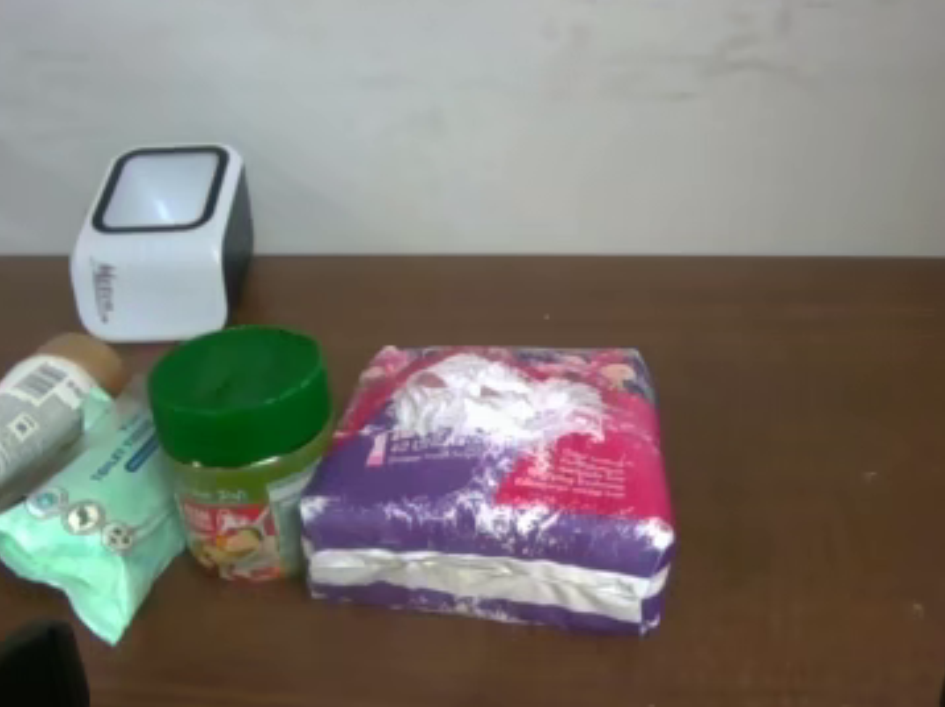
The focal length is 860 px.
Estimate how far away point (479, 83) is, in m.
0.576
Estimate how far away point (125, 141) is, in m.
0.609
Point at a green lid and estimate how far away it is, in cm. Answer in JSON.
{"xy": [238, 394], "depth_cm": 30.9}
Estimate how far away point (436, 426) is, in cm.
32.0
